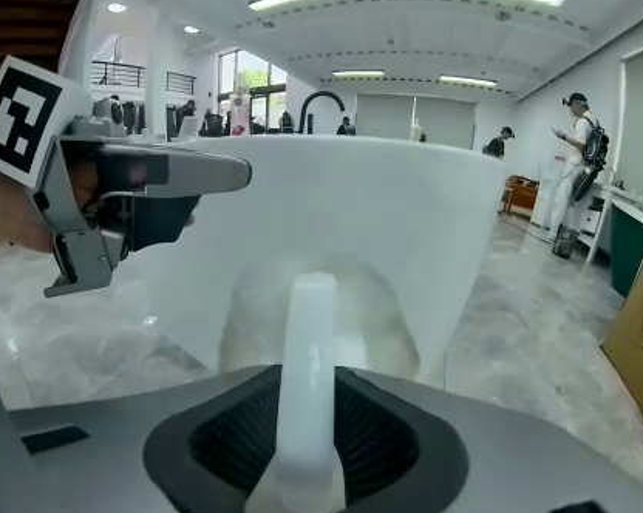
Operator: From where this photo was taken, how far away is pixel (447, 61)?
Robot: 142.2 inches
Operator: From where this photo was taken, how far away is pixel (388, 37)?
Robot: 126.9 inches
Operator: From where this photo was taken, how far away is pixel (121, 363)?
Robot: 21.0 inches
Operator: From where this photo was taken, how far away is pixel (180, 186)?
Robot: 5.5 inches
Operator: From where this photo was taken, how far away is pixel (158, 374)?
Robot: 21.3 inches
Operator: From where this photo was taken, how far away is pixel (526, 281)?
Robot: 47.5 inches
